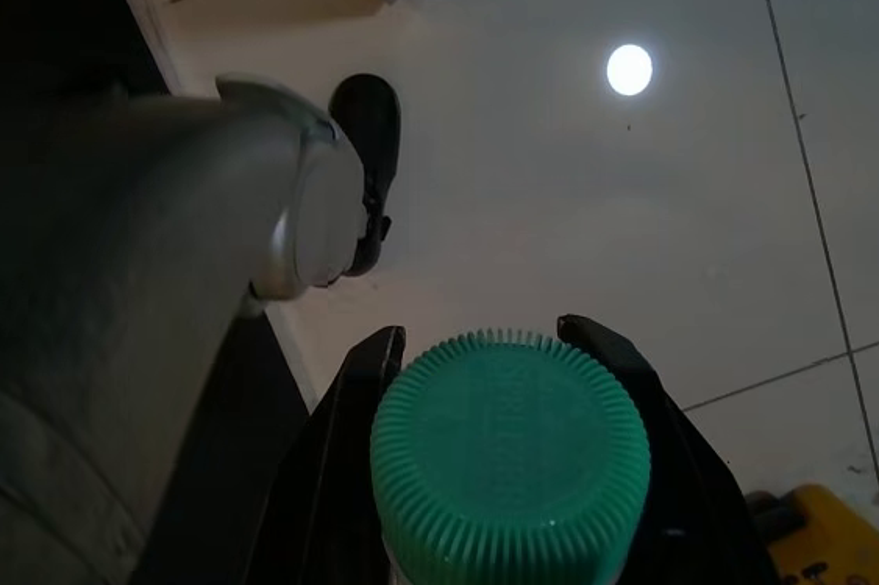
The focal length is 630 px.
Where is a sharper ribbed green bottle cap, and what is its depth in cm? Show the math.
Location: (512, 453)
Endpoints: (372, 471), (648, 471)
Span in pixels = 648 - 372 = 276 px
Actual span ≈ 3.0 cm
Distance = focal length * actual span / span in pixels = 630 * 3.0 / 276 = 6.8 cm
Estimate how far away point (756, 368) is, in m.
0.655
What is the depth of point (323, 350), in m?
0.635
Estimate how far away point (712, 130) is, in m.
0.611
